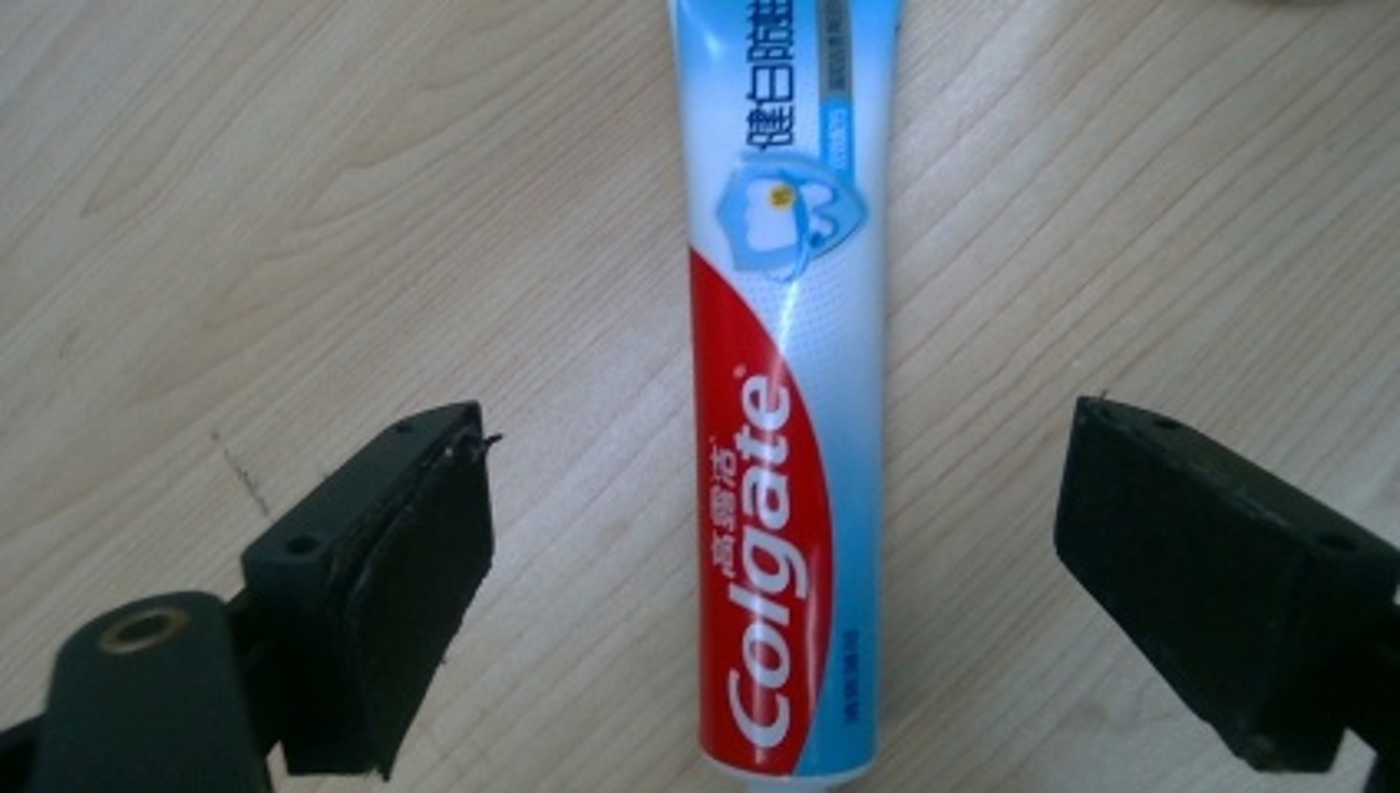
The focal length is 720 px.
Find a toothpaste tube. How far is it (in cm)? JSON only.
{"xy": [784, 61], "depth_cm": 15.9}
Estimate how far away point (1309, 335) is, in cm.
15.4
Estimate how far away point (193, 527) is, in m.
0.204
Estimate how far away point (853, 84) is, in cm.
15.6
